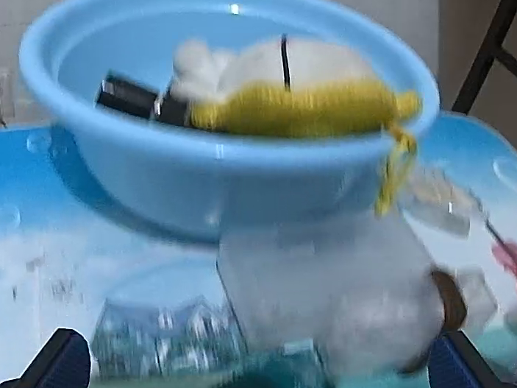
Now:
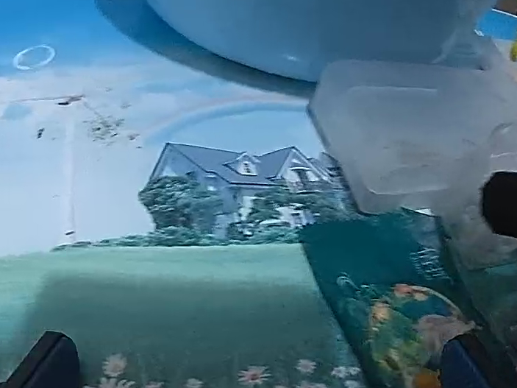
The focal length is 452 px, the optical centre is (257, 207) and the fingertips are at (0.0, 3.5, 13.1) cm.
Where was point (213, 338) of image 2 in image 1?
out of view
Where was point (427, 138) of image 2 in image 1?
[300, 296]
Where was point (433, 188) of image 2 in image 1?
[307, 332]
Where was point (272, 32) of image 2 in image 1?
[180, 211]
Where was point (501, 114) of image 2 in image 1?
[371, 264]
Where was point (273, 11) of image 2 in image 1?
[181, 196]
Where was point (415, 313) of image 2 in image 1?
out of view
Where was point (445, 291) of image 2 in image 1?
out of view
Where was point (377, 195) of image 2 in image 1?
[262, 340]
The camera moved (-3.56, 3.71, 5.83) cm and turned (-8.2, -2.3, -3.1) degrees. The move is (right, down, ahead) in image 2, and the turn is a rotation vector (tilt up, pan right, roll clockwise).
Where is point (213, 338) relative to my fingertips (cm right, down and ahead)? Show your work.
Match in image 1: out of view, so can't triangulate
Depth by eye ≈ 12.7 cm
Right of the camera = (x - centre x) × depth / focal length = (213 - 257) × 12.7 / 452 = -1.2 cm
Down from the camera = (y - centre y) × depth / focal length = (338 - 207) × 12.7 / 452 = 3.7 cm
Offset = (right, down, depth) - fingertips = (-1.2, 3.7, 12.7) - (0.0, 3.5, 13.1) = (-1.2, 0.2, -0.4) cm
Would the fingertips close on that exact spot? yes
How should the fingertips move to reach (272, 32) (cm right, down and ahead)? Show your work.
Match in image 1: (180, 211)
Lens distortion: too large to triangulate
Depth by eye ≈ 17.3 cm
Right of the camera ≈ 0.6 cm
Down from the camera ≈ -7.1 cm
Offset = (right, down, depth) - fingertips = (0.6, -7.1, 17.3) - (0.0, 3.5, 13.1) = (0.6, -10.6, 4.2) cm
Would the fingertips close on that exact spot? no
